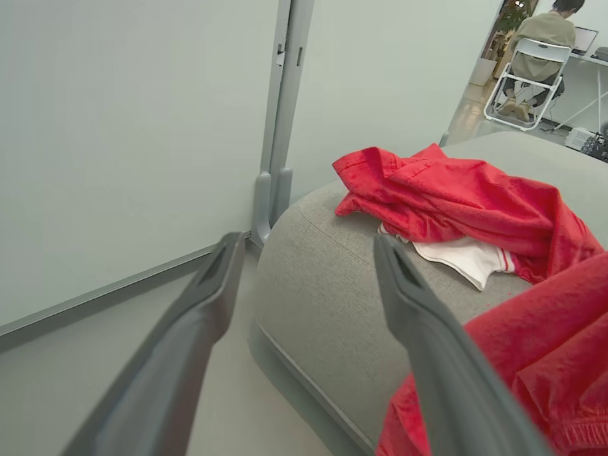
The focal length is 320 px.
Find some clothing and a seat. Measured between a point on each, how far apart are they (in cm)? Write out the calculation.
Clothing: at (545, 28), depth ≈ 250.4 cm
Seat: at (553, 52), depth ≈ 252.2 cm
Gap in the image plane ≈ 20.7 cm
Depth gap = 252.2 - 250.4 = 1.8 cm
Straight-line distance = √(gap in the image plane² + depth gap²) = √(20.7² + 1.8²) = 20.8 cm
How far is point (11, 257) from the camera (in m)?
0.450
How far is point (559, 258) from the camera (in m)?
0.327
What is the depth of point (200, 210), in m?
0.664
